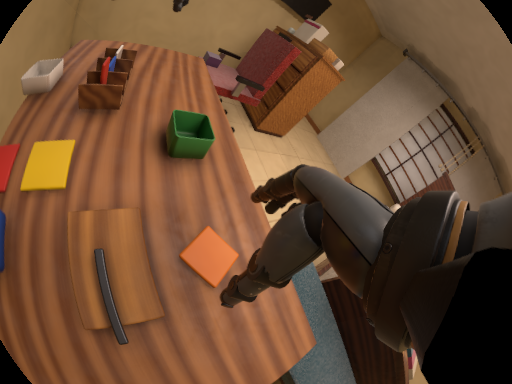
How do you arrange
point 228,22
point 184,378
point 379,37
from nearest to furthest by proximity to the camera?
point 184,378 < point 228,22 < point 379,37

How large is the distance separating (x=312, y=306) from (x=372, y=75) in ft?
13.923

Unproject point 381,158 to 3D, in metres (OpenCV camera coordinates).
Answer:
(2.397, -0.640, 2.773)

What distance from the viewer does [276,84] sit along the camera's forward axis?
1.802 meters

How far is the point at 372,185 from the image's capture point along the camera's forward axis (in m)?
3.003

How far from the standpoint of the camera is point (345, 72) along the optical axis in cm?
311.1

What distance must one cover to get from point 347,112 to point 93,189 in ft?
12.598

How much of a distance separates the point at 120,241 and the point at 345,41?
431.8 cm

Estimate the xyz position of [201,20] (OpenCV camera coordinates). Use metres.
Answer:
(-0.751, -2.365, 1.554)

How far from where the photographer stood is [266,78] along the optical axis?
136.0 cm

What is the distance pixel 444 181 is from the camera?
1.458 m

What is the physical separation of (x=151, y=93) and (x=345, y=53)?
421.1 cm

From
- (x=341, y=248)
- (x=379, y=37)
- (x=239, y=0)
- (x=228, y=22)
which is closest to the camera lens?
(x=341, y=248)

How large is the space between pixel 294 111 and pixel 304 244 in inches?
89.45

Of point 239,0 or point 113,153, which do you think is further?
point 239,0

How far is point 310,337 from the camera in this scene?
0.275m

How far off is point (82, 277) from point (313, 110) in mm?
4623

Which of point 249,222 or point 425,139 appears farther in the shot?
point 425,139

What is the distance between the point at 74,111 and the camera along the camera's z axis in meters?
0.203

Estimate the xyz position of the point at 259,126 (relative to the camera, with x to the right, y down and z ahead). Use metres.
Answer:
(0.043, -0.814, 2.110)

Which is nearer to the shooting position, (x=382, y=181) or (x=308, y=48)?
(x=308, y=48)

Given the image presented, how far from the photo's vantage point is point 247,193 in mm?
384

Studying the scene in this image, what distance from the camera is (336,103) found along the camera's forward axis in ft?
11.241
